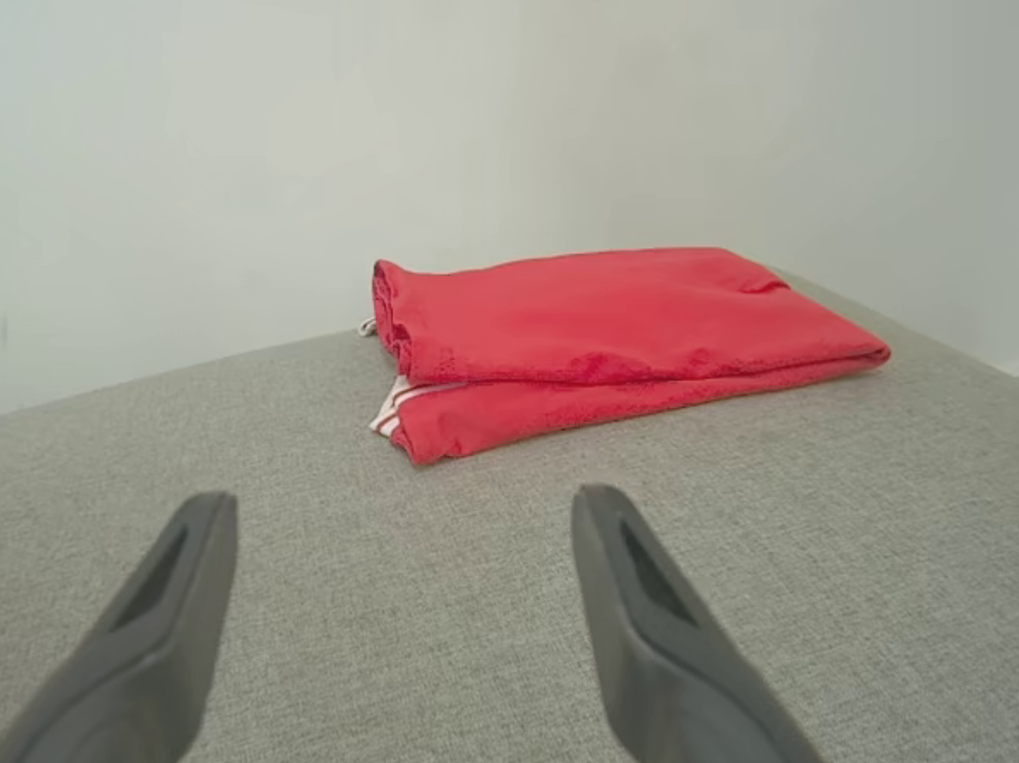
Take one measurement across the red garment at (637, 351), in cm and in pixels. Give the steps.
Real size ≈ 20.0 cm
Edge pixels: (399, 362), (882, 341)
Size in the image = √((882 − 399)² + (362 − 341)²) = 483 px
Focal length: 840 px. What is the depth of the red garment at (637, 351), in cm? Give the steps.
Depth = focal length × real size ÷ size in the image = 840 × 20.0 ÷ 483 = 34.8 cm
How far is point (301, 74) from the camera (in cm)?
55.7
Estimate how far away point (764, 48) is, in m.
0.607
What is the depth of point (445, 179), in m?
0.607
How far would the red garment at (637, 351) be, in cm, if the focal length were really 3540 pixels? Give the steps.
Depth = focal length × real size ÷ size in the image = 3540 × 20.0 ÷ 483 = 146.6 cm
